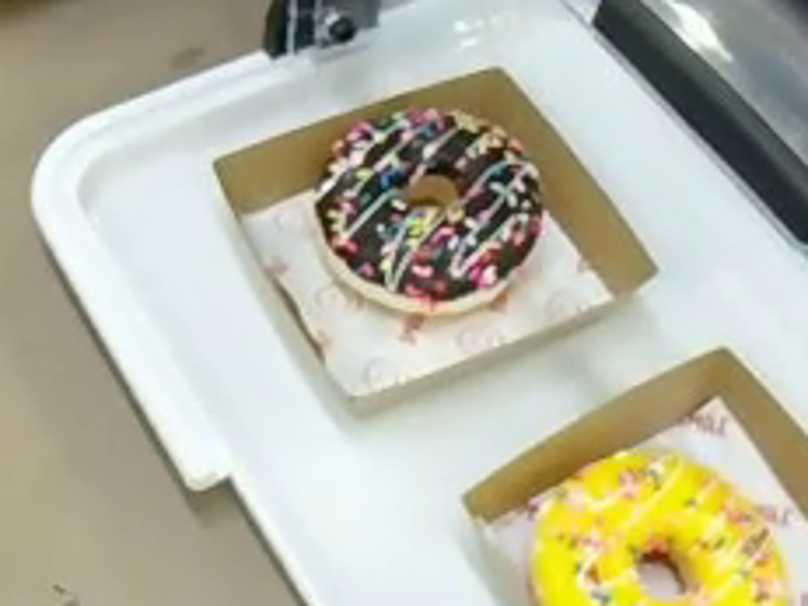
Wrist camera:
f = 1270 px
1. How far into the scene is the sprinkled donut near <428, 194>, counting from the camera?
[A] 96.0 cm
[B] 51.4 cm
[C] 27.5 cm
B
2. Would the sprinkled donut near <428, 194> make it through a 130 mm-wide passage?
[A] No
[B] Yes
B
